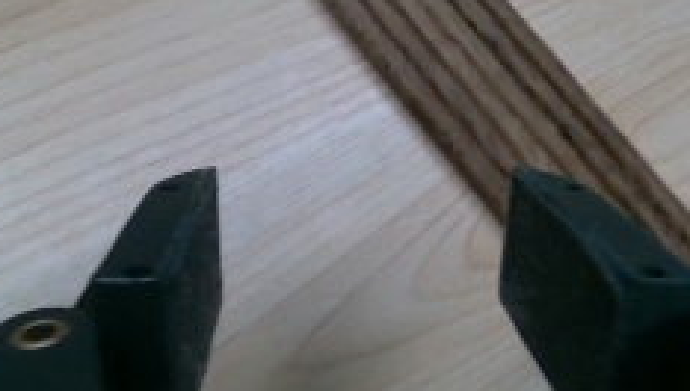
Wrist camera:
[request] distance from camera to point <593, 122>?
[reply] ~23 cm
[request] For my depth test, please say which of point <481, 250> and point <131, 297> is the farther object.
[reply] Point <481, 250>
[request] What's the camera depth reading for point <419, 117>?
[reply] ~22 cm
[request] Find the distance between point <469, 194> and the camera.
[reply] ~21 cm
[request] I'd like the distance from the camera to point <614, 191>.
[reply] ~22 cm
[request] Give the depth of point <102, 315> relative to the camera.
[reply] ~7 cm
